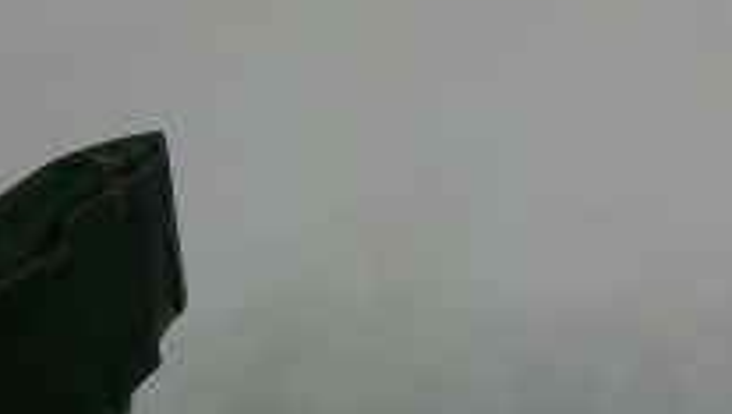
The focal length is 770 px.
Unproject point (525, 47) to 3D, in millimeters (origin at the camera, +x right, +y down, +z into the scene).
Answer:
(48, -47, 221)

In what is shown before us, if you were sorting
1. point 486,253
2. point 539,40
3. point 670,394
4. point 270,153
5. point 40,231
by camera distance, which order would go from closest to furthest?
point 40,231, point 670,394, point 486,253, point 270,153, point 539,40

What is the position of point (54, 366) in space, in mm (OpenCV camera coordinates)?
(-27, 14, 74)

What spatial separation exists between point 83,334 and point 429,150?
132 mm

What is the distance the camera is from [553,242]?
0.584 ft

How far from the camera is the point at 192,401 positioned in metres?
0.16

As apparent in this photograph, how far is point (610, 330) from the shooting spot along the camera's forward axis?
6.40 inches

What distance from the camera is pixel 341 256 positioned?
7.06 inches

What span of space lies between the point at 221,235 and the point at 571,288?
0.267 ft

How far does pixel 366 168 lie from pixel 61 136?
79 millimetres

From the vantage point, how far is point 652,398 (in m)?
0.15

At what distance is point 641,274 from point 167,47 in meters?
0.15

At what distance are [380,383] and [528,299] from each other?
0.123 feet

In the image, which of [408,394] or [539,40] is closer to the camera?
[408,394]

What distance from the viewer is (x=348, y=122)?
0.677ft

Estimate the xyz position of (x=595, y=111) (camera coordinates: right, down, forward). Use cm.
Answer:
(6.4, -2.6, 20.4)

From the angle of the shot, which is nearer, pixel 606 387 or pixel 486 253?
pixel 606 387

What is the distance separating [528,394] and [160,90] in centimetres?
12.9

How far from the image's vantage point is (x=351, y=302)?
172 millimetres

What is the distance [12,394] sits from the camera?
0.07 metres

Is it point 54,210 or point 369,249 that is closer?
point 54,210

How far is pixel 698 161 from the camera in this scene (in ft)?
0.62

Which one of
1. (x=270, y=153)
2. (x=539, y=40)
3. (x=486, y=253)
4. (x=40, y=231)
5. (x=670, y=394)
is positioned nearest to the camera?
(x=40, y=231)
